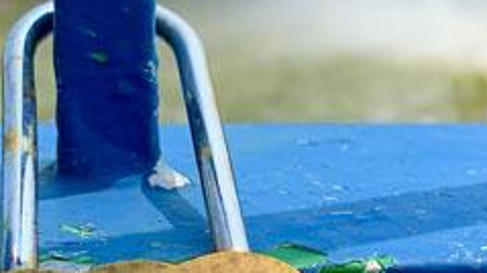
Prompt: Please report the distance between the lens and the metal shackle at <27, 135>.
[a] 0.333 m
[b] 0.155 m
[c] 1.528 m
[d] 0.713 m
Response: a

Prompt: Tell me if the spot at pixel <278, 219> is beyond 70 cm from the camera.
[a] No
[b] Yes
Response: a

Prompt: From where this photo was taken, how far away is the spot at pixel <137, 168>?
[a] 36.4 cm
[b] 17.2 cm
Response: a

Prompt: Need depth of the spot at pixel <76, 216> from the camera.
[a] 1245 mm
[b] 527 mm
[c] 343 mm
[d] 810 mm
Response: c

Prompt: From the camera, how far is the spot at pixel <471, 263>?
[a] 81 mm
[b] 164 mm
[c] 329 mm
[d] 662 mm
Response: c

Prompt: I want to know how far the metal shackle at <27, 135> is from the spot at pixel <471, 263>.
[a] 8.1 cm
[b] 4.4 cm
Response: a

